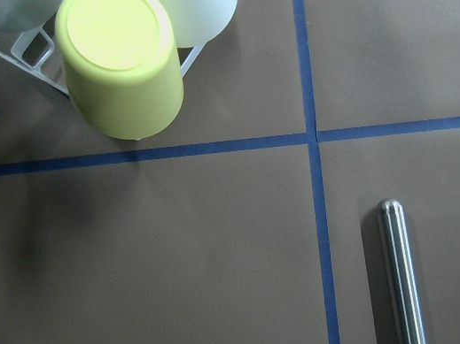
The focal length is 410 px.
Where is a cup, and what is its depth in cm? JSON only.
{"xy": [116, 43], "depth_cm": 20.5}
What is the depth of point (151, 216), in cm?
36.1
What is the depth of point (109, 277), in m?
0.360
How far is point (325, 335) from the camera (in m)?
0.361
